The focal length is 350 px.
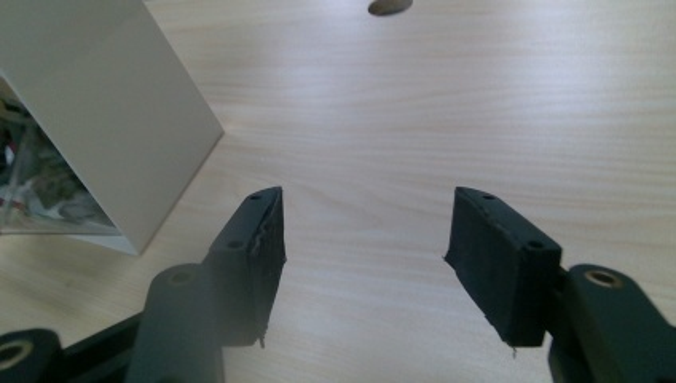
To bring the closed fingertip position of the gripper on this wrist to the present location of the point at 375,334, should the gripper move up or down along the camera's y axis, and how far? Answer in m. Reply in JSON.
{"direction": "down", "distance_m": 0.068}

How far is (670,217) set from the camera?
0.181 meters

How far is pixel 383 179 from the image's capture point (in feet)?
0.781

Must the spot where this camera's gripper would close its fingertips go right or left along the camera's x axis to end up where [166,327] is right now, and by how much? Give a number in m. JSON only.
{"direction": "left", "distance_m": 0.036}

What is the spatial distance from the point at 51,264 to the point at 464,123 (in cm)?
32.5

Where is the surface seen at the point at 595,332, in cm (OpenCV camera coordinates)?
(4.1, 2.2, 5.4)

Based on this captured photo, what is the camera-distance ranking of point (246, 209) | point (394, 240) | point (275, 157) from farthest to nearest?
point (275, 157) → point (394, 240) → point (246, 209)

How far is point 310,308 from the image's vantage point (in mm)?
194

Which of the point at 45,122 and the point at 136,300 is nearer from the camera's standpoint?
the point at 45,122

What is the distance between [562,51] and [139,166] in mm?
331

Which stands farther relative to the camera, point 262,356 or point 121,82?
point 121,82

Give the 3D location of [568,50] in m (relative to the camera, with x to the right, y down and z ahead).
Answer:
(0.185, -0.113, 0.275)

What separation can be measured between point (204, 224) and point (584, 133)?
265mm

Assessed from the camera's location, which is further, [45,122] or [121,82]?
[121,82]

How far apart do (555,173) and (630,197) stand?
1.51 inches

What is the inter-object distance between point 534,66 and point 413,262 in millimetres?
195

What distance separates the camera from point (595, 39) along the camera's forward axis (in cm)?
27.6

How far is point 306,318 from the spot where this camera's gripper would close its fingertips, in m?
0.105

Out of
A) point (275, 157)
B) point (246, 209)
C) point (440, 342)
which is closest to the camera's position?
point (246, 209)

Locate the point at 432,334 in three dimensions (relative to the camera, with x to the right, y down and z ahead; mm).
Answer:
(48, 72, 173)

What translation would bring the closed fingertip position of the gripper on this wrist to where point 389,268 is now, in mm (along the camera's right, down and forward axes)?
(21, 38, 86)

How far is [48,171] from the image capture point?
8.98 inches

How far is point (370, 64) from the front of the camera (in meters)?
0.325

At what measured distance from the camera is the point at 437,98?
0.903 feet

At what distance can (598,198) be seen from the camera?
0.642 ft

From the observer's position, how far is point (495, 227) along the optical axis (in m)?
0.078

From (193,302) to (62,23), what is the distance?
0.665ft
